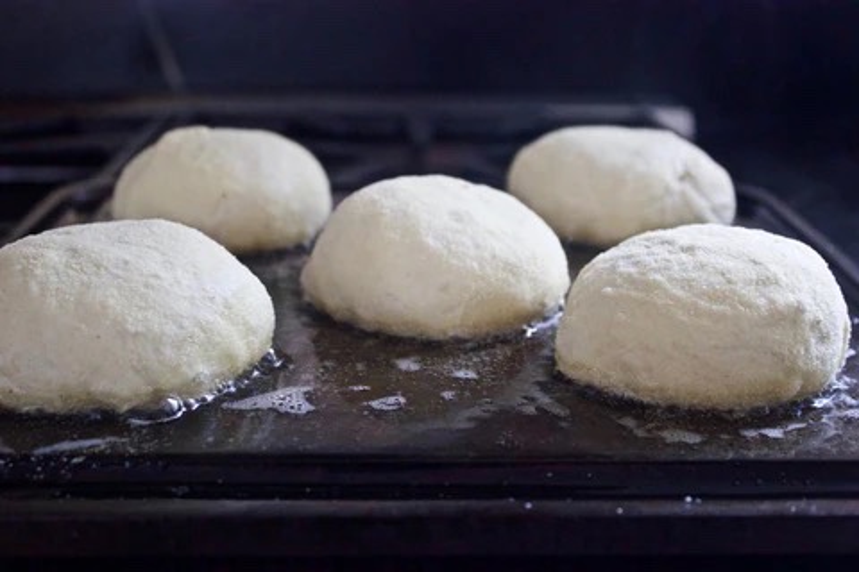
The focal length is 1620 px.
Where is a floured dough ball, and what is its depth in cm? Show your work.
Position in the image: (704, 319)
Opposite edges: (561, 322), (847, 319)
Span in pixels = sqrt((847 - 561)^2 + (322 - 319)^2) = 286 px
Physical span: about 8.8 cm
Depth = focal length * physical span / span in pixels = 1620 * 8.8 / 286 = 49.8 cm
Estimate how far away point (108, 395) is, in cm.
48.5
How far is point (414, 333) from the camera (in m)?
0.549
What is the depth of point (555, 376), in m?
0.520
